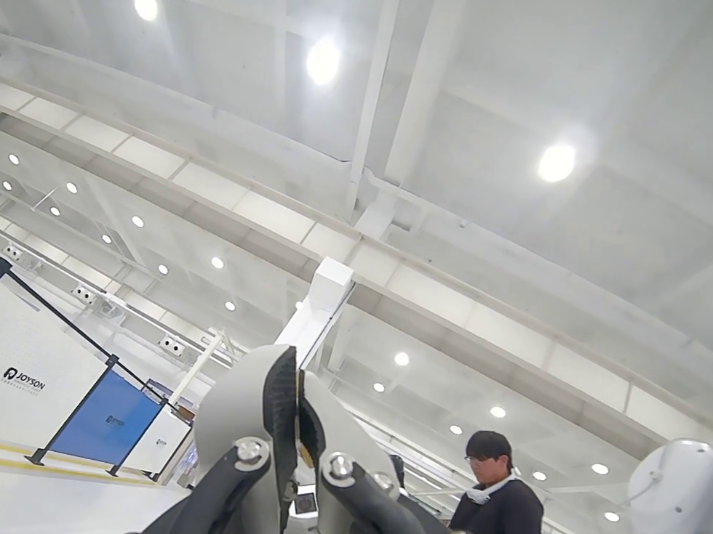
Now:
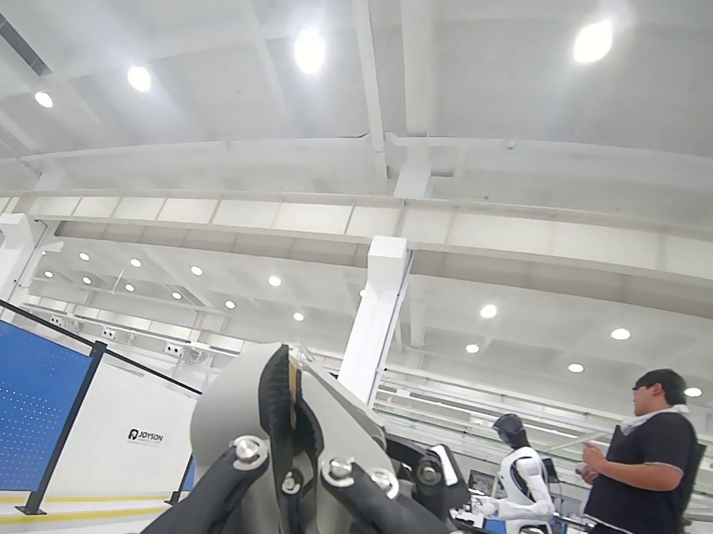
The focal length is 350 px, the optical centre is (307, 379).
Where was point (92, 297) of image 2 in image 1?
[7, 206]
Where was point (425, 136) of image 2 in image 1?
[397, 186]
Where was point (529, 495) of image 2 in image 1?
hidden
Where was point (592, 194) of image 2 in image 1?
[511, 290]
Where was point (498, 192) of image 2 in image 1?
[441, 259]
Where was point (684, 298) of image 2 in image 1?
[553, 397]
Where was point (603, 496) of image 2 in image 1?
out of view
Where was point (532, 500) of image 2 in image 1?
out of view
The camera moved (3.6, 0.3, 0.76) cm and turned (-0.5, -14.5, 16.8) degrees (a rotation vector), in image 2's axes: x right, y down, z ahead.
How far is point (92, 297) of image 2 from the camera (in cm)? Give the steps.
Match in image 1: (7, 206)
Lens distortion: too large to triangulate
Depth by eye ≈ 744.2 cm
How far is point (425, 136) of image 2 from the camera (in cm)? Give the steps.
Match in image 1: (397, 186)
Lens distortion: too large to triangulate
Depth by eye ≈ 386.4 cm
